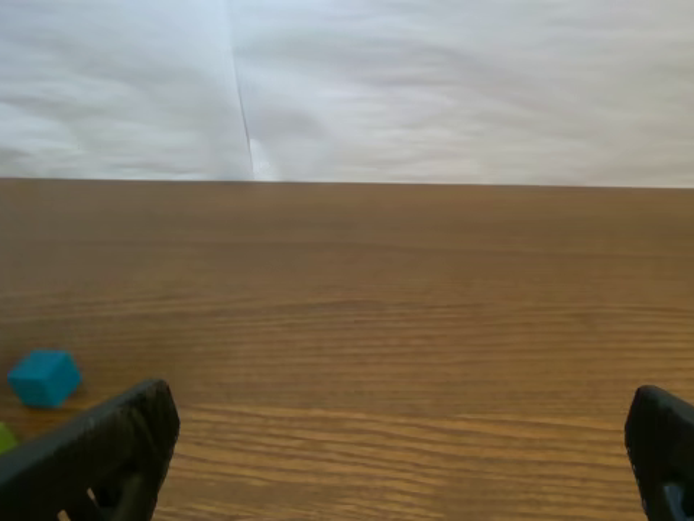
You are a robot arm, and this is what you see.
If air were blown at the blue cube at pixel (x=45, y=378) from the outside inward toward the photo's middle, which way would the blue cube at pixel (x=45, y=378) be pushed, left or right?
Answer: right
In a sideways sweep starting at the far left edge of the camera view, does the gripper line up with the blue cube at pixel (x=45, y=378) after or before its current spot?
Answer: before
